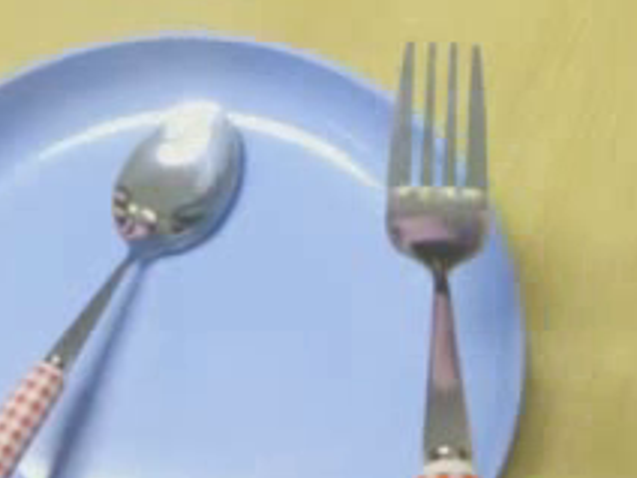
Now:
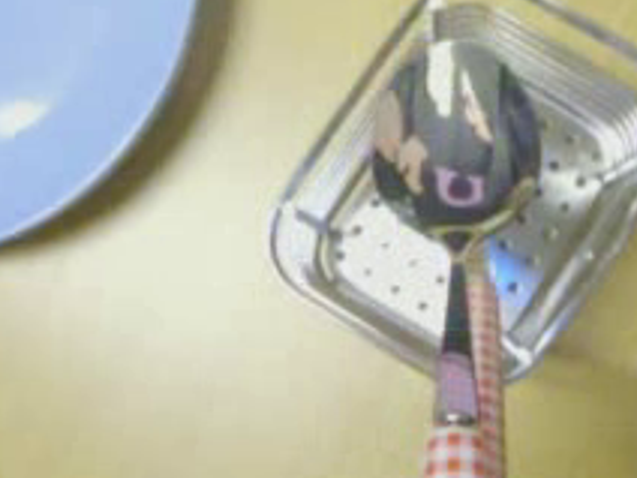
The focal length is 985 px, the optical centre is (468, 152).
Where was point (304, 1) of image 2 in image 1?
[608, 320]
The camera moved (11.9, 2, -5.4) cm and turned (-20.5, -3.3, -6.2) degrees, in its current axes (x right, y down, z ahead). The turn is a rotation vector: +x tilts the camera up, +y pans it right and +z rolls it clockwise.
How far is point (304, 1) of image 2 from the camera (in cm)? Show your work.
Match in image 1: (608, 320)
Lens distortion: too large to triangulate
Depth ≈ 35.1 cm
